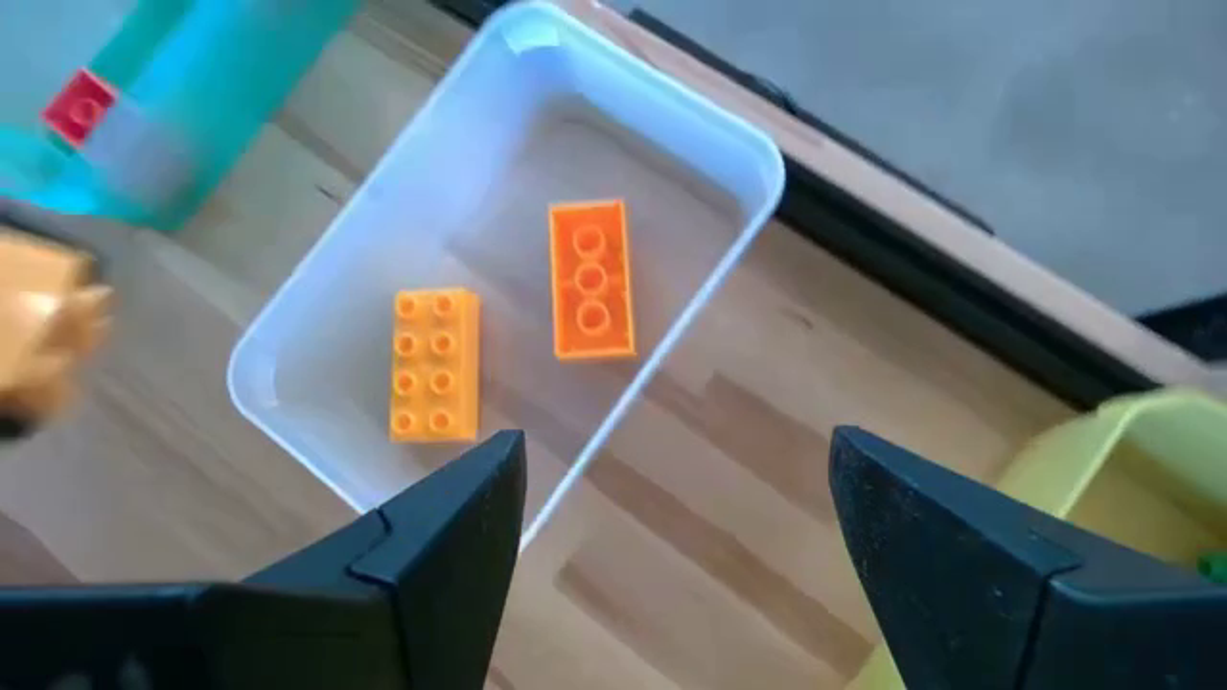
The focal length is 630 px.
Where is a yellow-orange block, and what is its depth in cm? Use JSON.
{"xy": [432, 405], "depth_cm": 25.7}
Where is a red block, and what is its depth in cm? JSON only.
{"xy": [73, 114], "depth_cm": 29.8}
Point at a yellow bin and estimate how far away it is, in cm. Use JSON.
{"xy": [1122, 470], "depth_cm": 24.1}
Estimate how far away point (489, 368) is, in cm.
27.9
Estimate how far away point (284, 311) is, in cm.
22.9
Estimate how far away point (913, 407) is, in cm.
25.8
